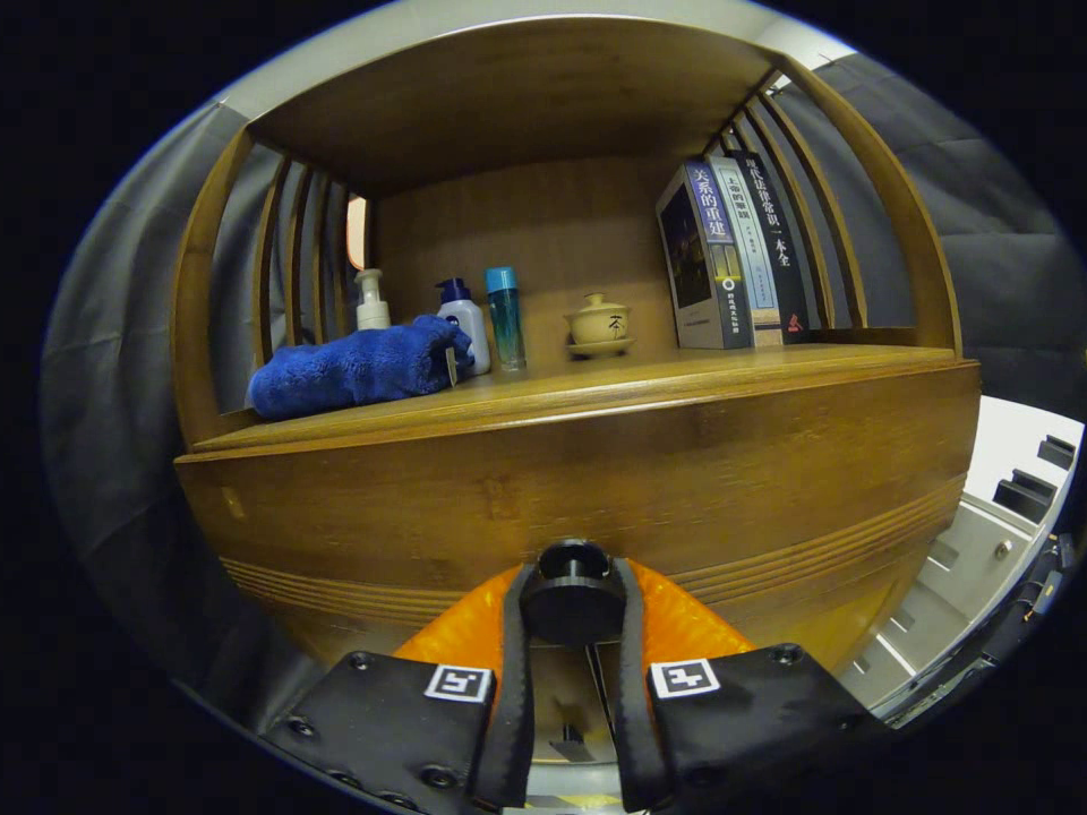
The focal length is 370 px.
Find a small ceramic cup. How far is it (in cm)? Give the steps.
Location: (602, 320)
Edges: (565, 318), (627, 318)
Apparent span = 627 − 565 = 62 px
True span ≈ 7.5 cm
Distance = focal length × true span ÷ apparent span = 370 × 7.5 ÷ 62 = 44.8 cm
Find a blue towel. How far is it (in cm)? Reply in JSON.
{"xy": [381, 366], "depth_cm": 22.6}
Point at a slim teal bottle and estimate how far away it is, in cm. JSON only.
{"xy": [502, 290], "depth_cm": 41.4}
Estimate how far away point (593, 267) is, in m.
0.48
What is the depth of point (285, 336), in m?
0.29
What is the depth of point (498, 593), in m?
0.12
